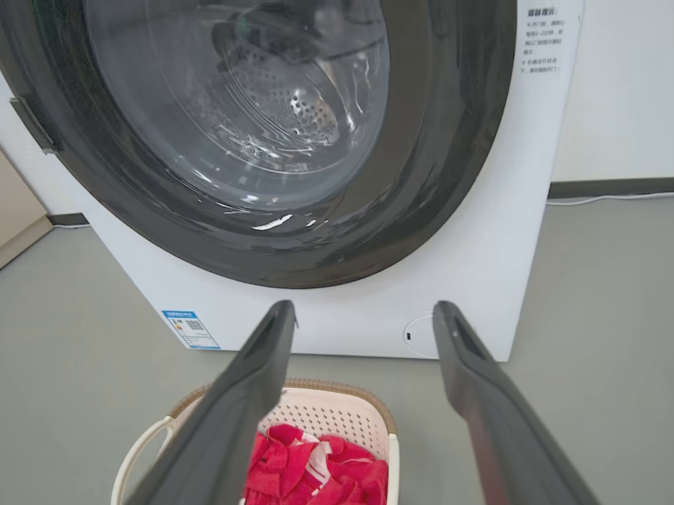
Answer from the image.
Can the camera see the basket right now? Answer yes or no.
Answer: yes
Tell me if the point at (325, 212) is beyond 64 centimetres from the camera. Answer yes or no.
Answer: no
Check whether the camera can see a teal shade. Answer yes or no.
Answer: no
